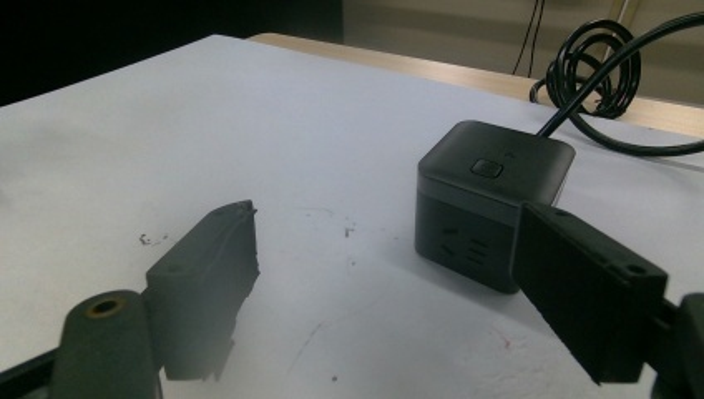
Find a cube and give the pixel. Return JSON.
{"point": [492, 200]}
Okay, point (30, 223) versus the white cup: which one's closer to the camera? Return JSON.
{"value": null}
